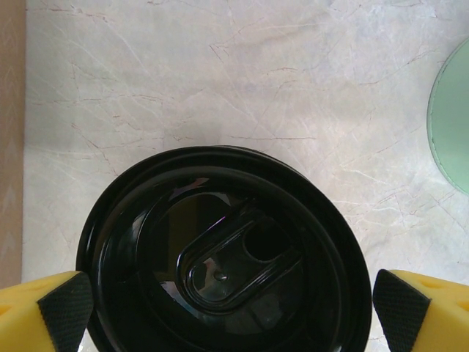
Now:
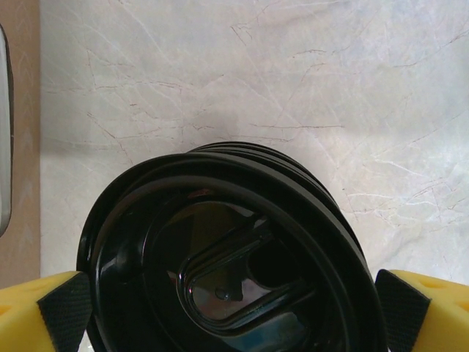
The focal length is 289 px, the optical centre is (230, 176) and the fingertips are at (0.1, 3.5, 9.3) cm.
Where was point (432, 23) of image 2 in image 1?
[392, 46]
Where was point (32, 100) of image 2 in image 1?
[17, 112]
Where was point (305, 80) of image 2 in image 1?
[279, 95]
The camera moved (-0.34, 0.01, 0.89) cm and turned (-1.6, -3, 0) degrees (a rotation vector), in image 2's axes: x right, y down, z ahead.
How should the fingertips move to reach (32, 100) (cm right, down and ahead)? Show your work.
Same point in image 1: (17, 112)
Lens distortion: small
Without the rotation = (17, 112) rotated by (1.6, 3, 0) degrees = (38, 106)
Parallax in x = 38 - 32 = 6 px, too small to triangulate
Depth by eye ≈ 12.6 cm
Right of the camera ≈ -8.8 cm
Down from the camera ≈ -3.4 cm
From the fingertips = (right, down, depth) - fingertips = (-8.8, -3.4, 12.6) - (0.1, 3.5, 9.3) = (-8.9, -6.9, 3.3) cm
Between the fingers? no
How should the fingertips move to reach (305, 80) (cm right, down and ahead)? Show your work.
Same point in image 1: (279, 95)
Lens distortion: small, but the parallax is too slight for a reliable depth
Depth by eye ≈ 14.1 cm
Right of the camera = (x - centre x) × depth / focal length = (305 - 230) × 14.1 / 289 = 3.7 cm
Down from the camera = (y - centre y) × depth / focal length = (80 - 176) × 14.1 / 289 = -4.7 cm
From the fingertips = (right, down, depth) - fingertips = (3.7, -4.7, 14.1) - (0.1, 3.5, 9.3) = (3.6, -8.2, 4.8) cm
Between the fingers? no
